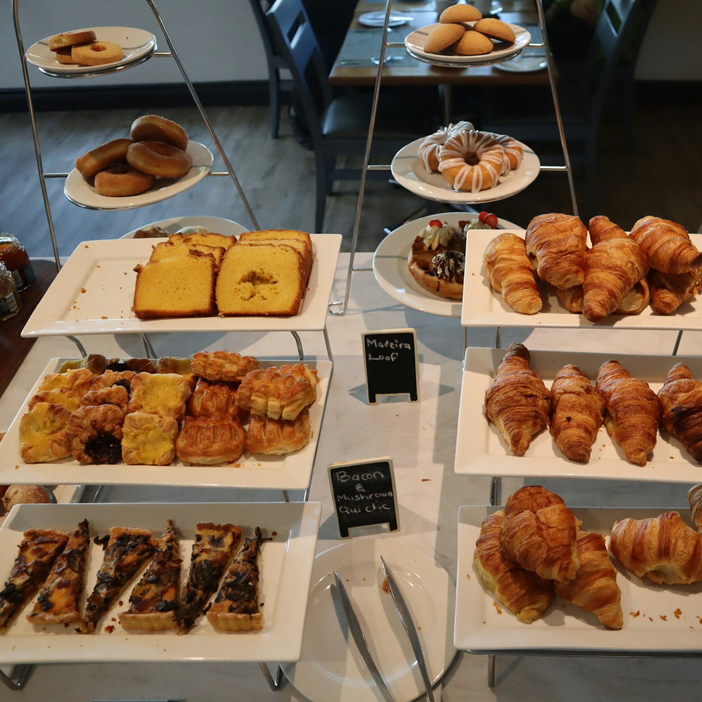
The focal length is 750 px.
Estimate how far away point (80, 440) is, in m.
0.81
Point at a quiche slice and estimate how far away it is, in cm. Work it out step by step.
Location: (64, 583)
Edge pixels: (48, 623), (87, 520)
Size in the image = √((87 − 48)² + (623 − 520)²) = 110 px
True size ≈ 11.3 cm
Depth = focal length × true size ÷ size in the image = 750 × 11.3 ÷ 110 = 77.0 cm
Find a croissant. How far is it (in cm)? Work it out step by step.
Location: (518, 400)
Edge pixels: (514, 344), (520, 455)
Size in the image = √((520 − 514)² + (455 − 344)²) = 111 px
True size ≈ 11.9 cm
Depth = focal length × true size ÷ size in the image = 750 × 11.9 ÷ 111 = 80.4 cm
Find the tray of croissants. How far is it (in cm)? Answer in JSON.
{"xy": [627, 579], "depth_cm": 79.1}
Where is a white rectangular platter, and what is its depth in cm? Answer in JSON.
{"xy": [643, 611], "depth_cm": 76.0}
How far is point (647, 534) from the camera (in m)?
0.76
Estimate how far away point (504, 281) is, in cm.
84.9
